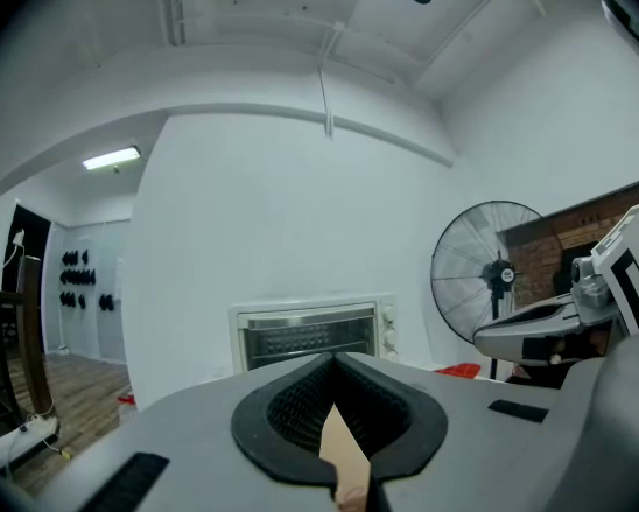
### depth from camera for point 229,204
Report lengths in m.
0.744m.

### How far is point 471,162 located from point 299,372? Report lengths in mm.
2131mm.

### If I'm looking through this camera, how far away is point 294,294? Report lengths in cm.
73.5cm.

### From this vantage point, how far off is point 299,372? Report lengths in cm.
8.3cm.

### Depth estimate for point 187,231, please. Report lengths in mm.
669mm.

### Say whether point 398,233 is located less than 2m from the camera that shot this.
Yep.

